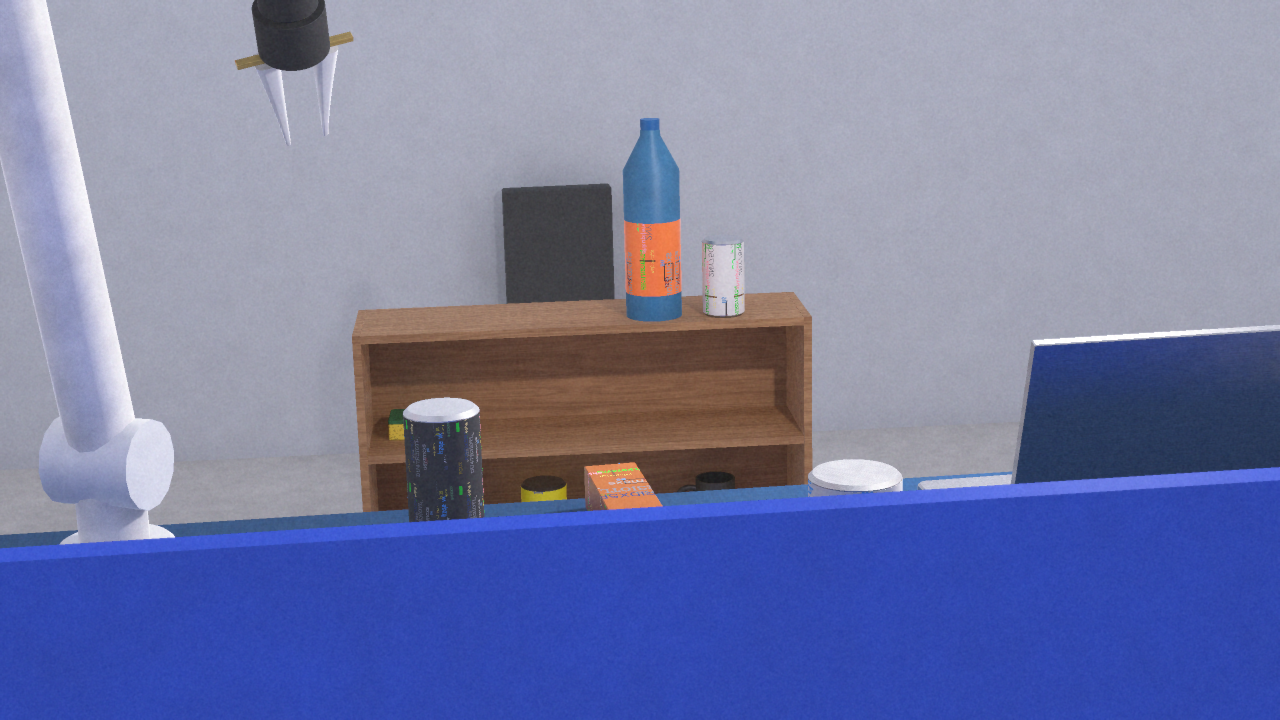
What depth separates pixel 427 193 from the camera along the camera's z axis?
4920 millimetres

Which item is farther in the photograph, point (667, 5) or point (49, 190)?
point (667, 5)

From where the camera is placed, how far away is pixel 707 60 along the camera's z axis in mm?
4895

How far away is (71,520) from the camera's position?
4.61 m

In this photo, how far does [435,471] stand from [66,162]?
1.320 feet

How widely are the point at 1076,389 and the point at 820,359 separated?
3.63 meters

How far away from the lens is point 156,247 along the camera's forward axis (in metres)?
4.90

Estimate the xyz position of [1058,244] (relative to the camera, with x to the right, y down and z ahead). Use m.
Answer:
(1.097, -0.303, 5.091)

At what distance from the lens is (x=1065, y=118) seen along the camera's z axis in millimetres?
5009

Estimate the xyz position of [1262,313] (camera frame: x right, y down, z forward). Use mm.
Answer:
(1661, -124, 5186)

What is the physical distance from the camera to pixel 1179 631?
0.99 m

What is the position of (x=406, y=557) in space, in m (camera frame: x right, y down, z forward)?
(-0.112, 0.095, 0.932)

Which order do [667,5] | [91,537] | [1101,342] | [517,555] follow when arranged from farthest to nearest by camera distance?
[667,5] → [91,537] → [1101,342] → [517,555]

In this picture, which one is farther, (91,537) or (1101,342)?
(91,537)

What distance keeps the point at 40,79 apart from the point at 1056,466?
83.2 cm

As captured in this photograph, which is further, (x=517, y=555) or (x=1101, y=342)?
(x=1101, y=342)

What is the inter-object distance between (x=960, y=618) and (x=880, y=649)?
0.142 feet

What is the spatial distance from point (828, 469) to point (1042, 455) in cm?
28.9

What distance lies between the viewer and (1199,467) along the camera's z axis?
60.98 inches

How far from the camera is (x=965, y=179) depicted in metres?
5.03

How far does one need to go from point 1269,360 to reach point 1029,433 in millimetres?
194

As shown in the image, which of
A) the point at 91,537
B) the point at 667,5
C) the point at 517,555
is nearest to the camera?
the point at 517,555

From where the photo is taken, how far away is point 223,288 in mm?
4938
